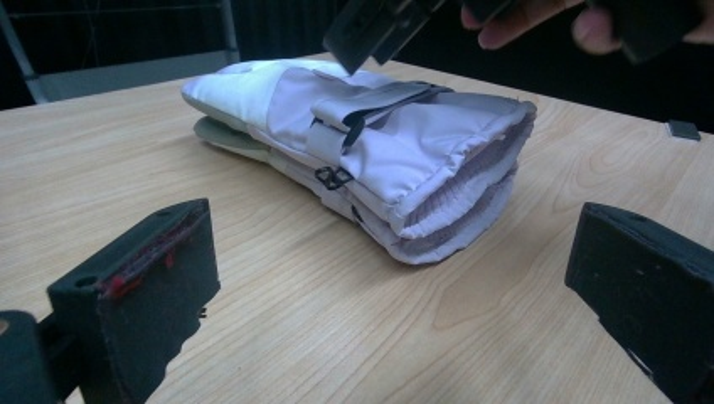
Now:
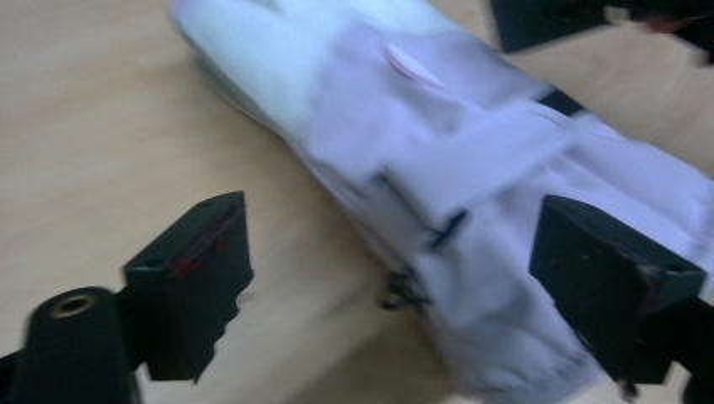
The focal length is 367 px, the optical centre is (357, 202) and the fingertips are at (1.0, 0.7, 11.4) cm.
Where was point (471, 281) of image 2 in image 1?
[370, 151]
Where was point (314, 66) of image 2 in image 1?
[271, 85]
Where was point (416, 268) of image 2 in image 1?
[341, 163]
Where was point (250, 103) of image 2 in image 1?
[232, 119]
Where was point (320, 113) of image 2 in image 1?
[277, 107]
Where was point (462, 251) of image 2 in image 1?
[364, 138]
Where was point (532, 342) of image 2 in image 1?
[409, 169]
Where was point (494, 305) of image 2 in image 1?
[384, 157]
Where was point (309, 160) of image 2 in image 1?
[270, 137]
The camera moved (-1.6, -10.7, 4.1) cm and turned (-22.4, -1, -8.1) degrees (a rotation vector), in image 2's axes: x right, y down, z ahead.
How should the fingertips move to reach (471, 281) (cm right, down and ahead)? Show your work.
In image 1: (370, 151)
Lens distortion: small
Without the rotation = (370, 151) rotated by (22.4, 1, 8.1) degrees = (398, -9)
Disparity in y = -9 - 281 = -290 px
Pixels from centre = -9 - 202 = -211 px
Depth = (focal length × move down - pixels from centre × move ahead) / disparity = (367 × (-10.7) - (-211) × 4.1) / (-290) = (-3926.9 - (-865.1)) / (-290) = -3061.8 / (-290) = 10.6 cm
Right of the camera = (x - centre x) × depth / focal length = (471 - 357) × 10.6 / 367 = 3.3 cm
Down from the camera = (y - centre y) × depth / focal length = (281 - 202) × 10.6 / 367 = 2.3 cm
Offset = (right, down, depth) - fingertips = (3.3, 2.3, 10.6) - (1.0, 0.7, 11.4) = (2.3, 1.6, -0.8) cm
If I closed now, would that point be between the fingertips? maybe
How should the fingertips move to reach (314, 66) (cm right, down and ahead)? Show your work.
In image 1: (271, 85)
Lens distortion: small
Without the rotation = (271, 85) rotated by (22.4, 1, 8.1) degrees = (290, -120)
Disparity in y = -120 - 66 = -186 px
Pixels from centre = -120 - 202 = -322 px
Depth = (focal length × move down - pixels from centre × move ahead) / disparity = (367 × (-10.7) - (-322) × 4.1) / (-186) = (-3926.9 - (-1320.2)) / (-186) = -2606.7 / (-186) = 14.0 cm
Right of the camera = (x - centre x) × depth / focal length = (314 - 357) × 14.0 / 367 = -1.6 cm
Down from the camera = (y - centre y) × depth / focal length = (66 - 202) × 14.0 / 367 = -5.2 cm
Offset = (right, down, depth) - fingertips = (-1.6, -5.2, 14.0) - (1.0, 0.7, 11.4) = (-2.6, -5.9, 2.6) cm
If I closed now, would that point be between the fingertips? no
